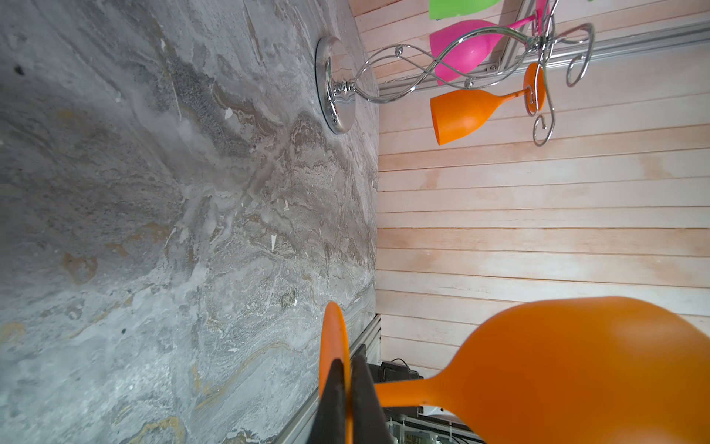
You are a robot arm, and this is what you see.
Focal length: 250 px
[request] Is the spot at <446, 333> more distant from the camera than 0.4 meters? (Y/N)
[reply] Y
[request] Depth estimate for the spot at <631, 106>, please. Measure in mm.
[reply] I'd estimate 669 millimeters.
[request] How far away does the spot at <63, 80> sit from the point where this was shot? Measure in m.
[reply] Its depth is about 0.13 meters.
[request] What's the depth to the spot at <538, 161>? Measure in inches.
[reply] Maybe 29 inches.
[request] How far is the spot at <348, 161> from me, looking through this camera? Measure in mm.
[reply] It's 540 millimeters away.
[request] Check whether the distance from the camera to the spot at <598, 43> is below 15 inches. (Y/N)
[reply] N
